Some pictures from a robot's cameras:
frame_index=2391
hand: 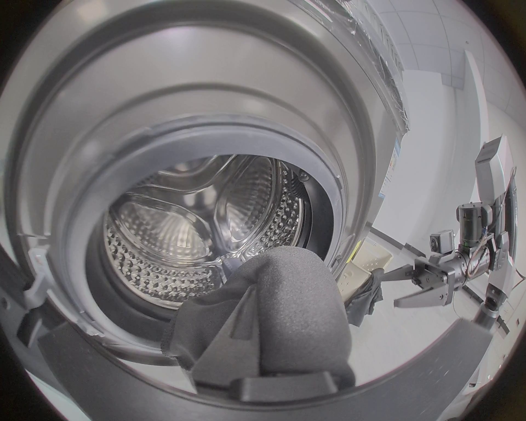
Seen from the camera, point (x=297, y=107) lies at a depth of 8.5cm.
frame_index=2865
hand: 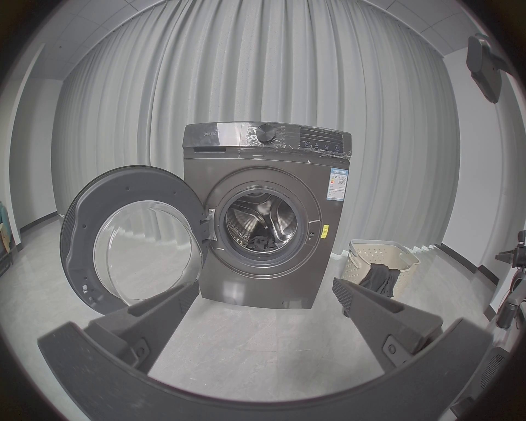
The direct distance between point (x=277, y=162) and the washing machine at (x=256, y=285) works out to 53.0cm.
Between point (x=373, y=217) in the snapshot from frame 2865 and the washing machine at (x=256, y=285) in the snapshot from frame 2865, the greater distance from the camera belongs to point (x=373, y=217) in the snapshot from frame 2865.
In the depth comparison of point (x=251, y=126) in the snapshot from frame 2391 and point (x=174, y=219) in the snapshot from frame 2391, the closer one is point (x=251, y=126) in the snapshot from frame 2391.
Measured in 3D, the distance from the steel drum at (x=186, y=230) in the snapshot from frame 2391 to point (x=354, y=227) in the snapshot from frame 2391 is 41.8cm.
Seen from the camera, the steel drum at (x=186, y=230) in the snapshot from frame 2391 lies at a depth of 38.6cm.
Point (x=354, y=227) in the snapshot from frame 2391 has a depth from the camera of 21.9cm.
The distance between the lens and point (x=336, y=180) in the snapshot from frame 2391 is 13.3cm.
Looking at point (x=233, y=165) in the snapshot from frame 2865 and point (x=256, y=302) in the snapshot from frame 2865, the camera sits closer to point (x=233, y=165) in the snapshot from frame 2865.
